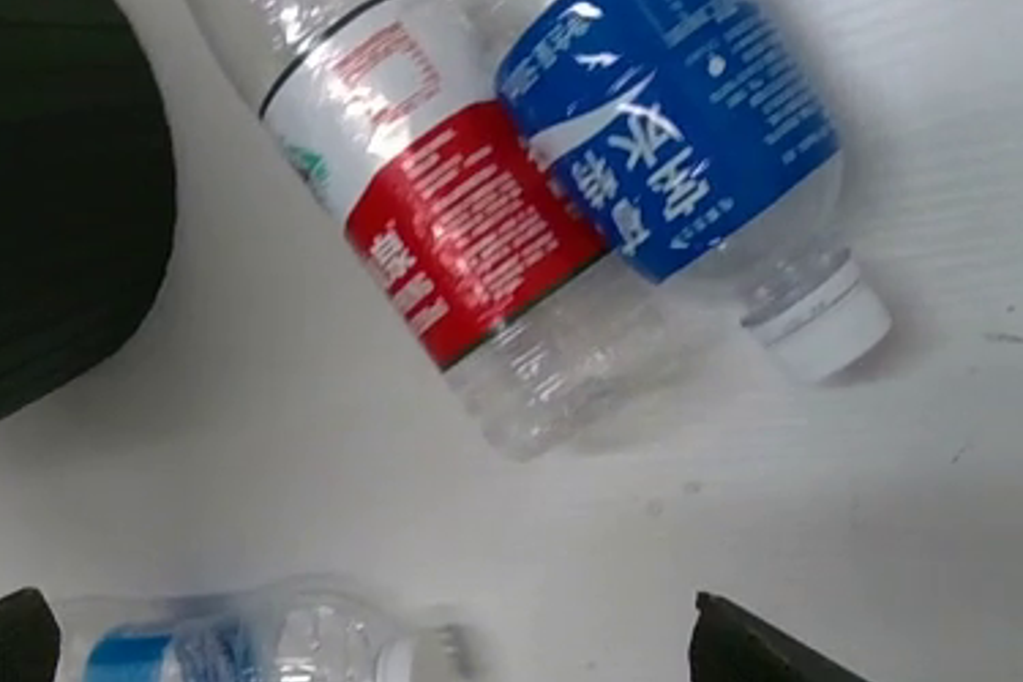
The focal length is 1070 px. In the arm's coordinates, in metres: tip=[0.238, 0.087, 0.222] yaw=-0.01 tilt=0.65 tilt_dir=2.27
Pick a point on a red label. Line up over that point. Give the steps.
Red label: pixel (465, 235)
Going straight down, the gripper lands at: (706, 301)
Gap right in the image ≈ -0.052 m
Gap up in the image ≈ 0.024 m
Image right, in the arm's axes = (cos(yaw), sin(yaw)) = (cos(-0.01), sin(-0.01)) = (1.000, -0.010)
Image up, in the arm's axes = (-sin(yaw), cos(yaw)) = (0.010, 1.000)
Move = gap right × image right + gap up × image up = -0.052 × (1.000, -0.010) + 0.024 × (0.010, 1.000) = (-0.052, 0.025) m
Goal = tip + move = (0.238, 0.087) + (-0.052, 0.025) = (0.186, 0.112) m
Length of the move = √((-0.052)² + 0.025²) = 0.058 m
Lined up already (within 0.02 m)? 0.058 ≥ 0.02, so no
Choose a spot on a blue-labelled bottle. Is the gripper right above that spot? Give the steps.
Blue-labelled bottle: pixel (653, 85)
Going straight down, the gripper lands at: (706, 301)
Gap right in the image ≈ -0.006 m
Gap up in the image ≈ 0.064 m
Image right, in the arm's axes = (cos(yaw), sin(yaw)) = (cos(-0.01), sin(-0.01)) = (1.000, -0.010)
Image up, in the arm's axes = (-sin(yaw), cos(yaw)) = (0.010, 1.000)
Move = gap right × image right + gap up × image up = -0.006 × (1.000, -0.010) + 0.064 × (0.010, 1.000) = (-0.005, 0.064) m
Goal = tip + move = (0.238, 0.087) + (-0.005, 0.064) = (0.233, 0.151) m
Length of the move = √((-0.005)² + 0.064²) = 0.064 m
Lined up (within 0.02 m)? 0.064 ≥ 0.02, so no
